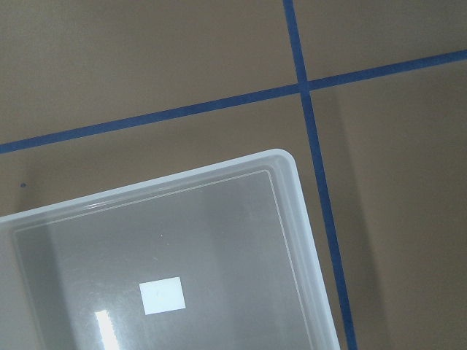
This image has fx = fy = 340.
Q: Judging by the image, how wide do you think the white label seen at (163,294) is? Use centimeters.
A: 4.5 centimeters
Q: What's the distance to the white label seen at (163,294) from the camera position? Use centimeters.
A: 37.2 centimeters
